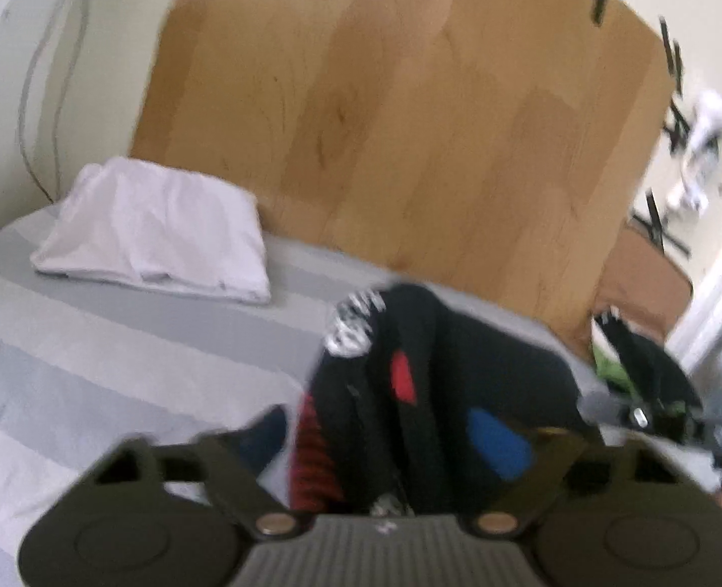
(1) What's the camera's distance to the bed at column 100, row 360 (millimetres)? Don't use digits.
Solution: two hundred millimetres
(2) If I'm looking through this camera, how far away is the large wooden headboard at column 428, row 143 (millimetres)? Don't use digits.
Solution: four hundred seventy-nine millimetres
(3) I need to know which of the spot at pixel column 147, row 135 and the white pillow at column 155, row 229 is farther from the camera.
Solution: the spot at pixel column 147, row 135
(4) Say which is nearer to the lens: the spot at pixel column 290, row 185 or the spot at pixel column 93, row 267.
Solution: the spot at pixel column 93, row 267
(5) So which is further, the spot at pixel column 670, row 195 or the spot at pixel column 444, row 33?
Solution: the spot at pixel column 670, row 195
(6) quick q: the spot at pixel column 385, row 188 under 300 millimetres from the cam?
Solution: no
